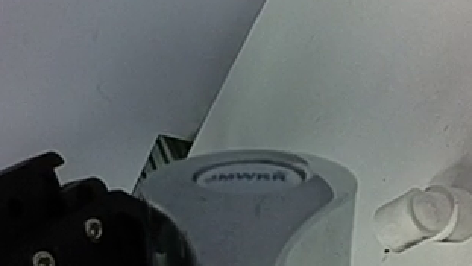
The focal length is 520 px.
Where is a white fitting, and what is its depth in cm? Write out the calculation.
Location: (434, 213)
Opposite edges: (422, 190), (431, 241)
Size in the image = √((431 − 422)² + (241 − 190)²) = 52 px
True size ≈ 3.3 cm
Depth = focal length × true size / size in the image = 520 × 3.3 / 52 = 33.0 cm
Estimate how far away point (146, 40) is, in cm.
59.8
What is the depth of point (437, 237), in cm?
31.5
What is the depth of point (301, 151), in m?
0.493
